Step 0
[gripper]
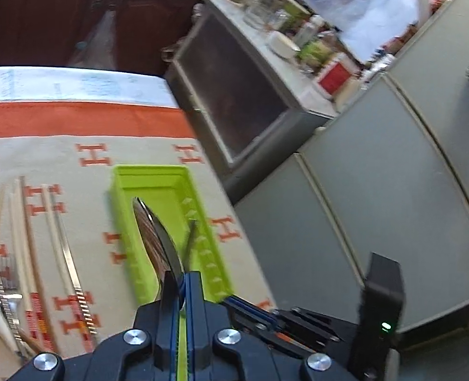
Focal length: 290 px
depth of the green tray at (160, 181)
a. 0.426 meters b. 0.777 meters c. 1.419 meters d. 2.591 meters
a.
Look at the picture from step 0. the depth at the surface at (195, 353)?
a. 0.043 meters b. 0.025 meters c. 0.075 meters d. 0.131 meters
c.
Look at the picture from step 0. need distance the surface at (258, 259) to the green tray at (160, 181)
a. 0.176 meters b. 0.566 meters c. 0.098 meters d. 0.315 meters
b.
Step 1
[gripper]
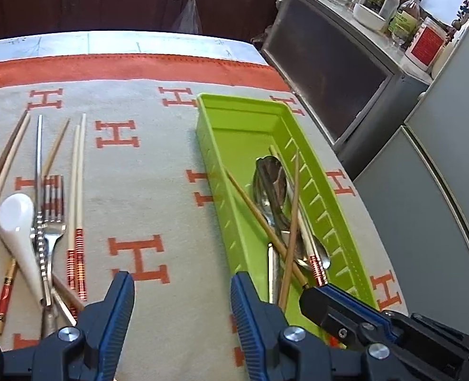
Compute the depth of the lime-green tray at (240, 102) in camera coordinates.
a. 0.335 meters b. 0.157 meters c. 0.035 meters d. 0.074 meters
a.
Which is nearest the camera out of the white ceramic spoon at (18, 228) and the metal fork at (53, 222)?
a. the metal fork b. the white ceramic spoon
b.
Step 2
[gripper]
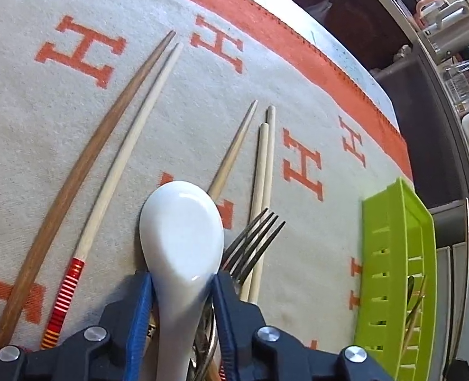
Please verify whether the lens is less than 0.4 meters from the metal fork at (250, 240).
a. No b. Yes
b.
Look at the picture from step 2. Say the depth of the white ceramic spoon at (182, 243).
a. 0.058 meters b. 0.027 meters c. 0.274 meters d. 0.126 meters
d.
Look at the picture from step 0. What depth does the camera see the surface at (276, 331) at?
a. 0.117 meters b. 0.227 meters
b.
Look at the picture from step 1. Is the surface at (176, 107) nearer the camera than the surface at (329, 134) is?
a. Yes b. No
a.
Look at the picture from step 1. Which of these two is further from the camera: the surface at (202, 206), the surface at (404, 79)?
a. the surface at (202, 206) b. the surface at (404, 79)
b.
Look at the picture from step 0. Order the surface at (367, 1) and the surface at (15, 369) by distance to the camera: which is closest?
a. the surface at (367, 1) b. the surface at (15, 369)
b.
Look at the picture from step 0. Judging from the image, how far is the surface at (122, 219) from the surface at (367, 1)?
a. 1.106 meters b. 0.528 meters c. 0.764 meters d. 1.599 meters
a.
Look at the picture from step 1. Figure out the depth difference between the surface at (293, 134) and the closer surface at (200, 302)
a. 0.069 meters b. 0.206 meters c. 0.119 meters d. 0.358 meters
c.
